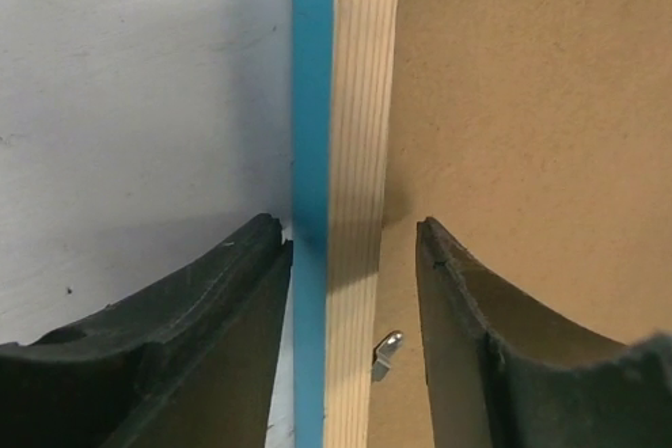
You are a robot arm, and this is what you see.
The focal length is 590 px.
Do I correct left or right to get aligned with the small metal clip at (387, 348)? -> right
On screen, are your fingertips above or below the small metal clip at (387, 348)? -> above
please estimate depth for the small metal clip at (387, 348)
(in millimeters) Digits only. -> 181
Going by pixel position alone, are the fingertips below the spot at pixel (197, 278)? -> no
